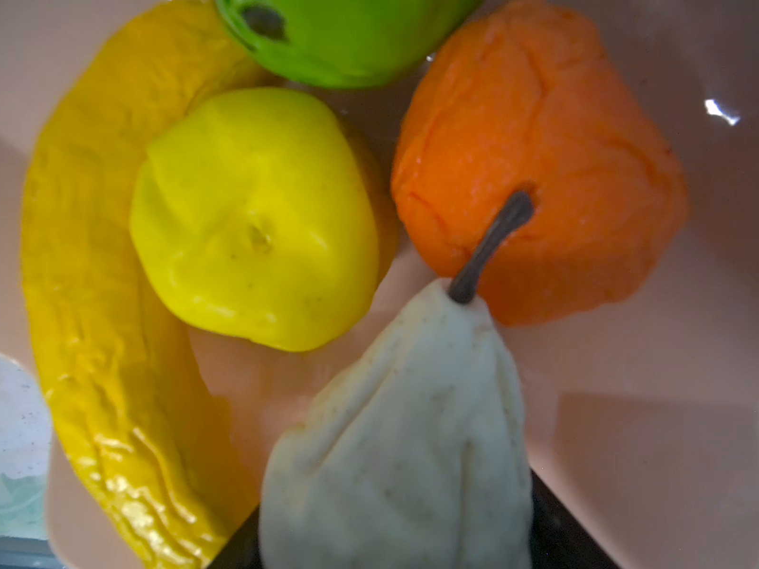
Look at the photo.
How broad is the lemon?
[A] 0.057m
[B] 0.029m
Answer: A
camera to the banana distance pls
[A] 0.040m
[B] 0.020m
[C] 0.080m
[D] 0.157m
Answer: C
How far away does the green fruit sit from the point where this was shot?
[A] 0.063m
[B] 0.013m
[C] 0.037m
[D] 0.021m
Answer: A
